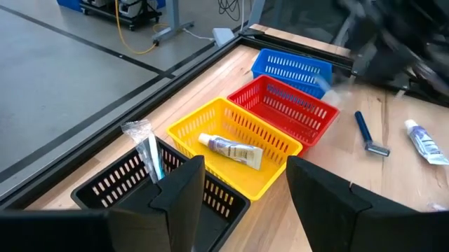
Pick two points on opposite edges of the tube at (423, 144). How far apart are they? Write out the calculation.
Physical size ≈ 3.1 cm
Opposite edges: (416, 150), (431, 139)
Apparent size = √((431 - 416)² + (150 - 139)²) = 19 px
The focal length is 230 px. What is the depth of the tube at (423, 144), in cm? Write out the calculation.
Distance = focal length · physical size / apparent size = 230 · 3.1 / 19 = 37.5 cm
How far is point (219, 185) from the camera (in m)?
0.253
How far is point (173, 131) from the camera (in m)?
0.311
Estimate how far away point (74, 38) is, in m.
2.418
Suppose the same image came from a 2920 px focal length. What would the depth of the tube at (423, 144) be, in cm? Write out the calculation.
Distance = focal length · physical size / apparent size = 2920 · 3.1 / 19 = 476.4 cm
